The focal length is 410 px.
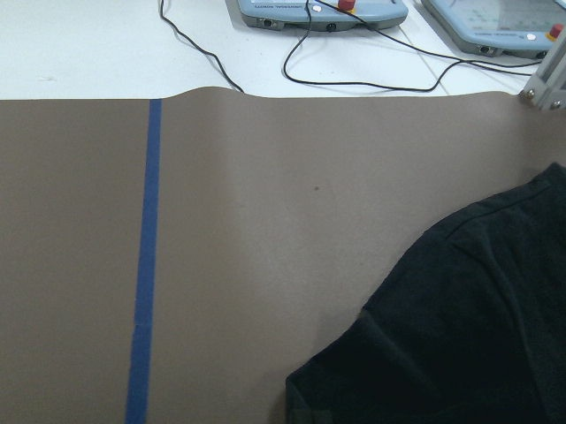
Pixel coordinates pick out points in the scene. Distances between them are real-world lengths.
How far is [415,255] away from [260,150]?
0.476 ft

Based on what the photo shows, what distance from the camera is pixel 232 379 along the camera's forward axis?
0.709 ft

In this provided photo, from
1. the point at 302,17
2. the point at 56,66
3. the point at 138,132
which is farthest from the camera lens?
the point at 302,17

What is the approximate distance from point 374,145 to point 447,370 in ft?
0.633

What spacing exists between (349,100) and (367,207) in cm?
13.5

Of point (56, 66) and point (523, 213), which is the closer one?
point (523, 213)

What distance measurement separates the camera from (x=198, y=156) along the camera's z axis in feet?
1.052

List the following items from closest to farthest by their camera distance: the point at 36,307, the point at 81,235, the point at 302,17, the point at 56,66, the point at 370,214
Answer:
1. the point at 36,307
2. the point at 81,235
3. the point at 370,214
4. the point at 56,66
5. the point at 302,17

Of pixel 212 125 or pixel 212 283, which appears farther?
pixel 212 125

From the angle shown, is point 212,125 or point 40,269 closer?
point 40,269

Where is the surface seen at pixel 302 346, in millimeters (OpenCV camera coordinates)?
(11, 75, 232)

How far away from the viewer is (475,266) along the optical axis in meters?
0.271

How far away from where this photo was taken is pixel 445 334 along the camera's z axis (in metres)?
0.243

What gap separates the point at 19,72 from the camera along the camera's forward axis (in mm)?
540

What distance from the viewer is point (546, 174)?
1.095ft

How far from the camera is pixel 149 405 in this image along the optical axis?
0.667 feet

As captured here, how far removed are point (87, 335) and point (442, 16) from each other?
2.611 ft

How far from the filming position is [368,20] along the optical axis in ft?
2.295

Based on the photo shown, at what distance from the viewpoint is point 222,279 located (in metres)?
0.253

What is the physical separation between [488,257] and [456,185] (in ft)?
0.254

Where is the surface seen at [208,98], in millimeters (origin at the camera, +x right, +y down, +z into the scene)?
(-66, -102, 362)

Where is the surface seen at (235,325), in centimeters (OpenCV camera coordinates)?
(-2.7, 6.4, 23.5)

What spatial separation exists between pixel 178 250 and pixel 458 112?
0.980 ft
